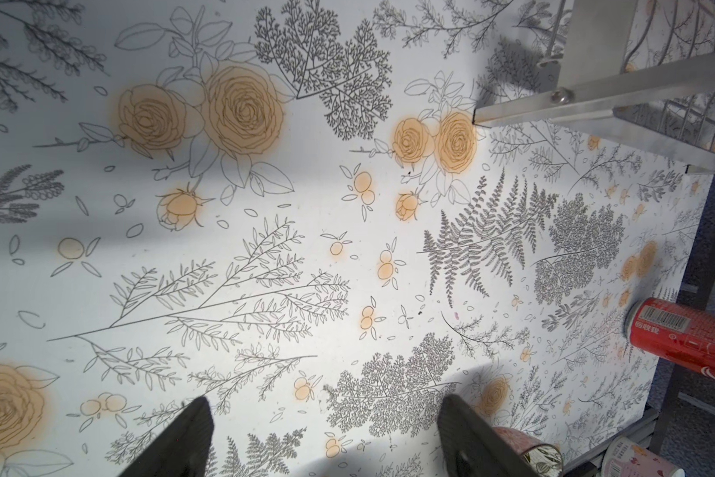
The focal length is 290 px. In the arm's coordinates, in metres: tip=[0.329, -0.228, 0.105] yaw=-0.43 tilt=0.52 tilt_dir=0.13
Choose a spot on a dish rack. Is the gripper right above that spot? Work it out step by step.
Dish rack: pixel (626, 94)
Spot straight below the gripper: (258, 307)
Error right in the picture ≈ 0.154 m
Error up in the picture ≈ 0.106 m
Picture right, in the arm's axes = (cos(yaw), sin(yaw)) = (cos(-0.43), sin(-0.43)) = (0.909, -0.417)
Picture up, in the arm's axes = (-sin(yaw), cos(yaw)) = (0.417, 0.909)
Move = error right × picture right + error up × picture up = 0.154 × (0.909, -0.417) + 0.106 × (0.417, 0.909) = (0.184, 0.032) m
New position = tip + move = (0.329, -0.228) + (0.184, 0.032) = (0.513, -0.196) m
Distance to move = √(0.184² + 0.032²) = 0.187 m
Lined up (within 0.02 m)? 0.187 ≥ 0.02, so no
